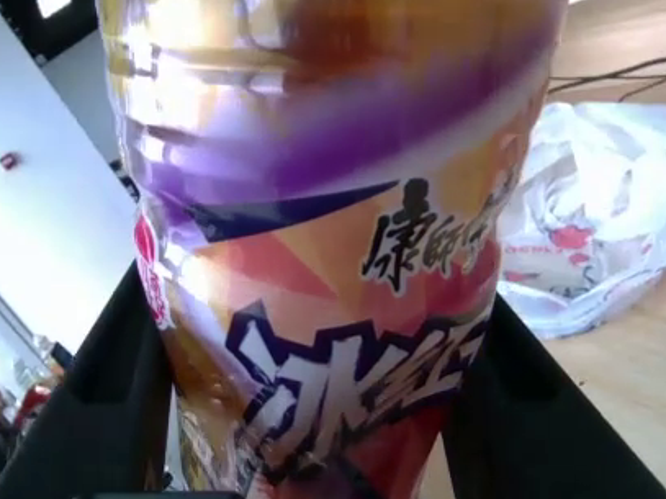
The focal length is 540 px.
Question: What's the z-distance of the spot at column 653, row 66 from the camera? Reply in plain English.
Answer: Approximately 28.7 inches.

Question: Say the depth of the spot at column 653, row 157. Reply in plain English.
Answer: Estimated at 18.3 inches.

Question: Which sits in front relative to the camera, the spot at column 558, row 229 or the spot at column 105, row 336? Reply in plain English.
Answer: That's the spot at column 105, row 336.

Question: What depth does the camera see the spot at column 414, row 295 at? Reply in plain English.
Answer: I'd estimate 2.9 inches.

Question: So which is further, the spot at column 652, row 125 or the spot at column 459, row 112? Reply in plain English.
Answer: The spot at column 652, row 125.

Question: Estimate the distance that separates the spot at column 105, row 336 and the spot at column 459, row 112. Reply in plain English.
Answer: Around 2.5 inches, point to point.

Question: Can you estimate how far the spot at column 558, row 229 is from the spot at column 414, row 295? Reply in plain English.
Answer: Best guess: 21.3 inches.

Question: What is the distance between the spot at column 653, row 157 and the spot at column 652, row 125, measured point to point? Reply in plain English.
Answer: Just about 1.6 inches.

